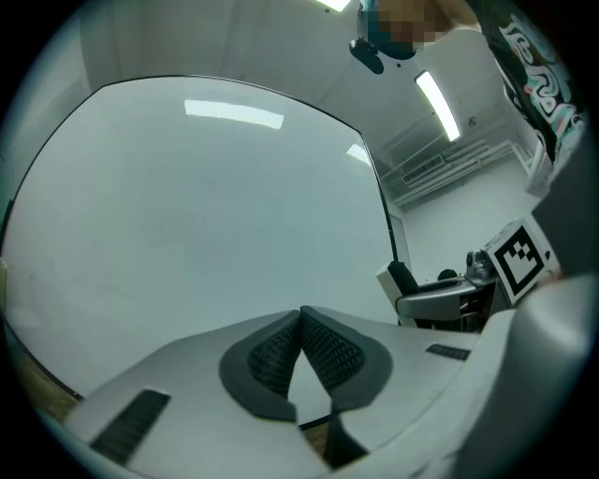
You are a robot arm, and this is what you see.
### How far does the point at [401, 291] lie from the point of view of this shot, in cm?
14.6

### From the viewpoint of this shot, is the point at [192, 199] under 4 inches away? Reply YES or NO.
NO

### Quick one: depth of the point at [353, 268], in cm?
26.2

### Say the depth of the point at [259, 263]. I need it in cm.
19.1

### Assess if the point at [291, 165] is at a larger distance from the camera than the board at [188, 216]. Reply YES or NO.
YES

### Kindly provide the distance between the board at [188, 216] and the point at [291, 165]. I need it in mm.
210

